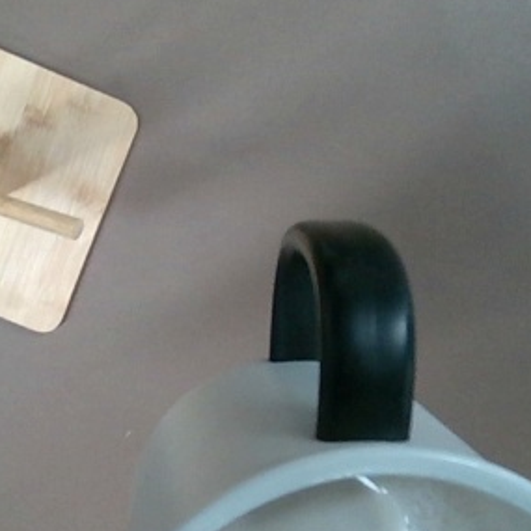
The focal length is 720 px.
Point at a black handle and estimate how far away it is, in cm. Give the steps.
Pixel: (340, 299)
Endpoints: (342, 222), (342, 440)
Size in the image = 440 - 222 = 218 px
Actual size ≈ 3.9 cm
Distance from the camera = focal length · actual size / size in the image = 720 · 3.9 / 218 = 12.9 cm
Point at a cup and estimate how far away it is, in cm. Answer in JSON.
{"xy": [306, 530], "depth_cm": 18.9}
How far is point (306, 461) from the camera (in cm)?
11.5
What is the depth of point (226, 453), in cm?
13.1
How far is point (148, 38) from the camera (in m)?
0.458
